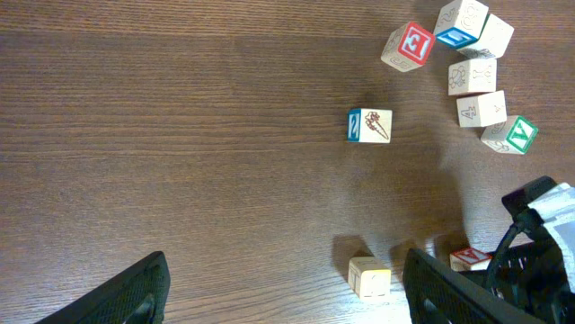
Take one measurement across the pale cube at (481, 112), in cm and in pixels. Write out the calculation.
Actual size ≈ 3.0 cm
Edges: (479, 95), (484, 125)
Size in the image = √((484 − 479)² + (125 − 95)²) = 30 px
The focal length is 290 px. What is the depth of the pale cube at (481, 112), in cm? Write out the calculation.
Distance = focal length × actual size ÷ size in the image = 290 × 3.0 ÷ 30 = 29.0 cm
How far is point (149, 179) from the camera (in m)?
0.259
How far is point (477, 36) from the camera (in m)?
0.271
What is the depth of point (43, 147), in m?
0.241
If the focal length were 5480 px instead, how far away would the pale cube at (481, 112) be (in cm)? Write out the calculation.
Distance = focal length × actual size ÷ size in the image = 5480 × 3.0 ÷ 30 = 548.0 cm
